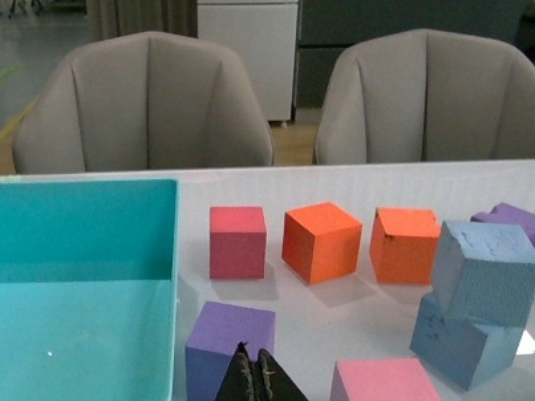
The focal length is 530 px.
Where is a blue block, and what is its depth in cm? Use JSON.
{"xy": [489, 267], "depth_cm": 38.1}
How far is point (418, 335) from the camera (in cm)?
45.4
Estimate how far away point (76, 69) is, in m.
1.022
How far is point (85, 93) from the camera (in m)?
1.028
